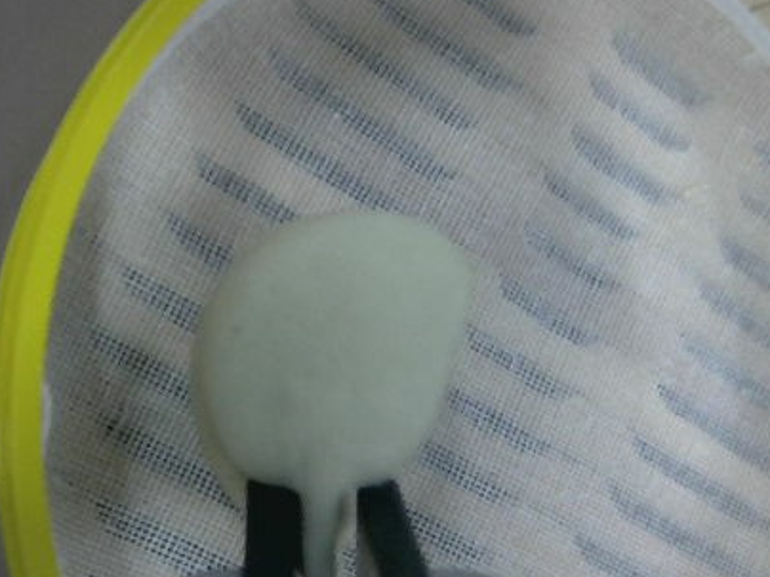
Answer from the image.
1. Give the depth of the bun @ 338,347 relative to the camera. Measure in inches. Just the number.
6
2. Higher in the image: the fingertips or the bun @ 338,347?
the bun @ 338,347
